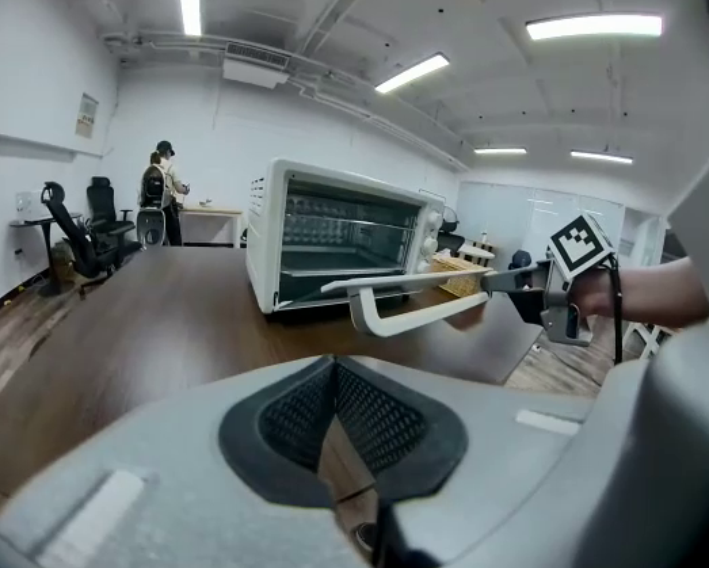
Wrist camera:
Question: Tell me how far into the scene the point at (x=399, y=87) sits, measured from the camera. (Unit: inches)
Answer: ~117.5 inches

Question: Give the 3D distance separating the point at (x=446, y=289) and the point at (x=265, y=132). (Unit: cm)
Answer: ~373.7 centimeters

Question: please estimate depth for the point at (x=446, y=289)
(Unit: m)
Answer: ~0.685 meters

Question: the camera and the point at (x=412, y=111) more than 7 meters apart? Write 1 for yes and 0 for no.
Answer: 0

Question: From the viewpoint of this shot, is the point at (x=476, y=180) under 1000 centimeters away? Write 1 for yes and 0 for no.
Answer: 1

